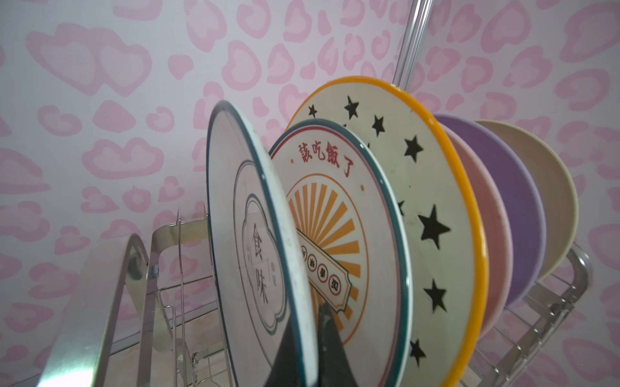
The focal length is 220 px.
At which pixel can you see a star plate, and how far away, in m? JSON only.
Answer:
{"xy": [433, 187], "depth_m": 0.106}

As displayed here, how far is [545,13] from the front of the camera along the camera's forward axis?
14.27 inches

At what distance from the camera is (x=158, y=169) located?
0.385m

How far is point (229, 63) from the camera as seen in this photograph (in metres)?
0.374

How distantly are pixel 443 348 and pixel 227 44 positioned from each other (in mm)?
443

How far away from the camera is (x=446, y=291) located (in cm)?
10.0

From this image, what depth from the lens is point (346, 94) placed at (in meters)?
0.153

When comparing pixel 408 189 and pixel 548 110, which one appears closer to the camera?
pixel 408 189

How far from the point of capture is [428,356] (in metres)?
0.106

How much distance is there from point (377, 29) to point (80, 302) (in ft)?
2.011

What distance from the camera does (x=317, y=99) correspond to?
18.1 cm

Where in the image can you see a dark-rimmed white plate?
(235, 218)

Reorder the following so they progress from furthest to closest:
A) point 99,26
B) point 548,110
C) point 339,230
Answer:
point 548,110, point 99,26, point 339,230

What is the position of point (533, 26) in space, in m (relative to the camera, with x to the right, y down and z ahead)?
(0.394, -0.272, 0.375)

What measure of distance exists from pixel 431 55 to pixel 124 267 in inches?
26.06

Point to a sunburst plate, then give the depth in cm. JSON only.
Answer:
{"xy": [335, 214], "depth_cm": 15.1}

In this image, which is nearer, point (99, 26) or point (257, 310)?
point (257, 310)

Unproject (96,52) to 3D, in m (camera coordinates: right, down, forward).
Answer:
(-0.282, -0.178, 0.289)

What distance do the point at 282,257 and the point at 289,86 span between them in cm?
44.2

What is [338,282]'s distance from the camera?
0.147 meters
